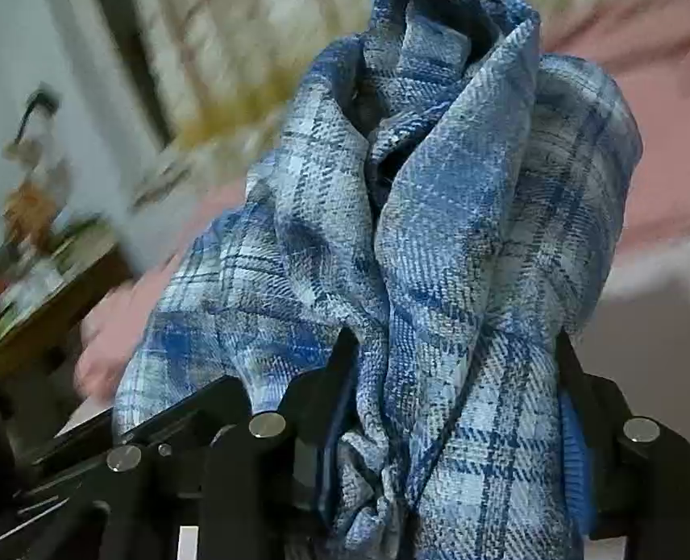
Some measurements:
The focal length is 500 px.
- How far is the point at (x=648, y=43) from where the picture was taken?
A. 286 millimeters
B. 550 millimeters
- B
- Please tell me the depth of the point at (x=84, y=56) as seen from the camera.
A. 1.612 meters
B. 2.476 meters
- A
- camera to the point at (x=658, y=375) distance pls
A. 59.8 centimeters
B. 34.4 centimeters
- B
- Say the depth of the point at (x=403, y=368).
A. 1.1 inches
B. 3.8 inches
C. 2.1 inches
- B
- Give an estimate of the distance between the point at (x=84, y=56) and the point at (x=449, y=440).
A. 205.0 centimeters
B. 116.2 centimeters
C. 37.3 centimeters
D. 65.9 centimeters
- A
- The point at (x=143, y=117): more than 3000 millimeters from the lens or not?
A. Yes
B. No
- B
